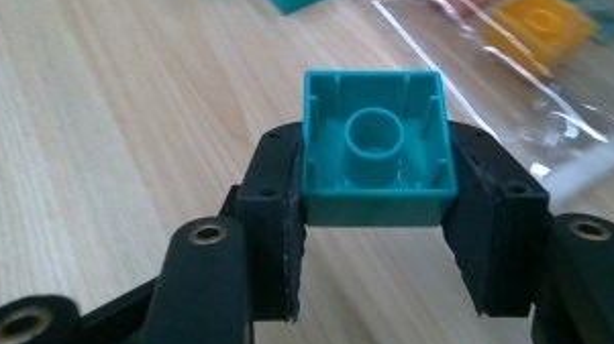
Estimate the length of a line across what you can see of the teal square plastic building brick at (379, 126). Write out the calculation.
True span ≈ 3.3 cm
Edges: (379, 72), (379, 224)
Apparent span = 224 − 72 = 152 px
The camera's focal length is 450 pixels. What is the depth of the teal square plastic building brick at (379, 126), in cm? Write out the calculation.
Distance from the camera = focal length × true span ÷ apparent span = 450 × 3.3 ÷ 152 = 9.8 cm
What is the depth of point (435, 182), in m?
0.091
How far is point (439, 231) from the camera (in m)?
0.153
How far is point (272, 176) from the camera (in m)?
0.078
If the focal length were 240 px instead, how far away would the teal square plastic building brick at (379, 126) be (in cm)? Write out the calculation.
Distance from the camera = focal length × true span ÷ apparent span = 240 × 3.3 ÷ 152 = 5.2 cm
